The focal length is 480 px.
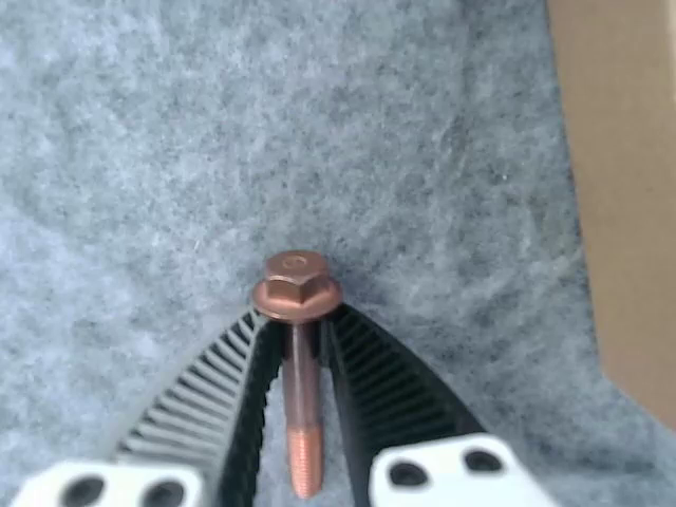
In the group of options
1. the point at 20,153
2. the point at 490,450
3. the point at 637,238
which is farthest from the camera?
the point at 20,153

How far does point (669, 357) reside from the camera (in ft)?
0.336

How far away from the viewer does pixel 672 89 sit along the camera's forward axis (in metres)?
0.083

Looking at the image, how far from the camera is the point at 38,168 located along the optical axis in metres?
0.124

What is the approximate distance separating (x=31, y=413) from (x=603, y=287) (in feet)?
0.523

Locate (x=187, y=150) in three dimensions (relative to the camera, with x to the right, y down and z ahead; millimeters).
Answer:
(-39, -27, 124)

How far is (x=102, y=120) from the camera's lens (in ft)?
0.402

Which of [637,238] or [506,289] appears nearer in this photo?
[637,238]

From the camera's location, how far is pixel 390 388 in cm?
9.4

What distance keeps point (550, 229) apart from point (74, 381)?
13.7 cm

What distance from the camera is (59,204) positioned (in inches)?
4.93

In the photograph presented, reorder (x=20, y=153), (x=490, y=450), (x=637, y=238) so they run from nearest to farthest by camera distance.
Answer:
1. (x=490, y=450)
2. (x=637, y=238)
3. (x=20, y=153)

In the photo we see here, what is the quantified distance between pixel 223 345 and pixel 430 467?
51 millimetres

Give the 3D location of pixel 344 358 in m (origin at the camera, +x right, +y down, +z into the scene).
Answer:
(0.001, 0.022, 0.104)

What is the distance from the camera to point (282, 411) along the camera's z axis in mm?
137

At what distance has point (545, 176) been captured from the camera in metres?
0.127

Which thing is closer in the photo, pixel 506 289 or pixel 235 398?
pixel 235 398

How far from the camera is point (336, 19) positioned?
12.1 centimetres

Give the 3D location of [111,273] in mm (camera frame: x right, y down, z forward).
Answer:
(-61, 4, 128)

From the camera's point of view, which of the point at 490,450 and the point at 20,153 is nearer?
the point at 490,450

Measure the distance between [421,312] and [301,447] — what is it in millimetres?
50

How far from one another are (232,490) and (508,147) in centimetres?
10.3

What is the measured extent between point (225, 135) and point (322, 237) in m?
0.036
